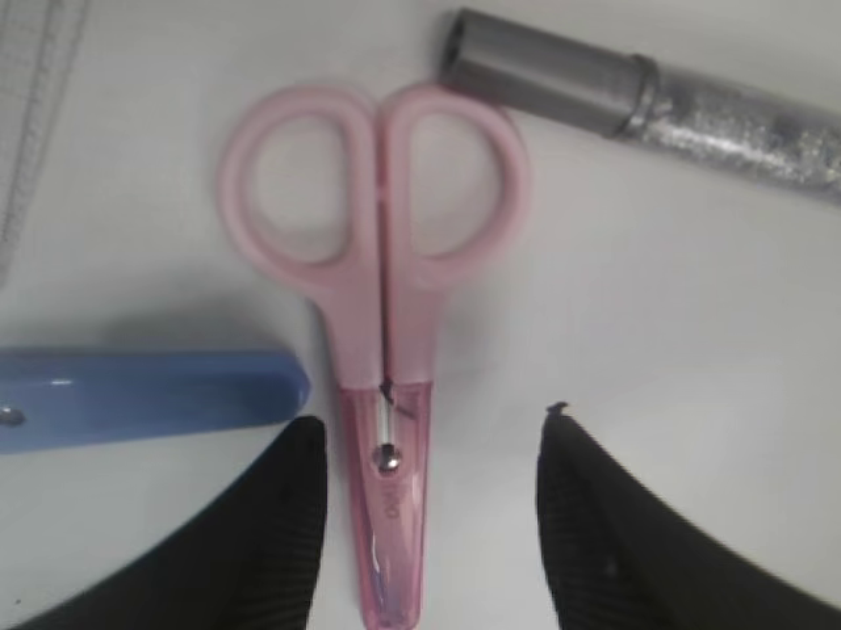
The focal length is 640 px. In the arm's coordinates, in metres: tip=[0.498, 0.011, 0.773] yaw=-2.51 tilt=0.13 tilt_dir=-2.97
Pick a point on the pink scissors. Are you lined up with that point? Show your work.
Pink scissors: pixel (388, 302)
Where the gripper would land: (424, 420)
Gap right in the picture: about -0.007 m
Gap up in the picture: about 0.026 m
Picture right, in the arm's axes = (cos(yaw), sin(yaw)) = (cos(-2.51), sin(-2.51)) = (-0.807, -0.590)
Picture up, in the arm's axes = (-sin(yaw), cos(yaw)) = (0.590, -0.807)
Move = gap right * picture right + gap up * picture up = -0.007 * (-0.807, -0.590) + 0.026 * (0.590, -0.807) = (0.021, -0.017) m
Target = tip + move = (0.498, 0.011) + (0.021, -0.017) = (0.519, -0.006) m
Length of the move = sqrt(0.021^2 + (-0.017)^2) = 0.027 m
Lined up (within 0.02 m)? 0.027 >= 0.02, so no
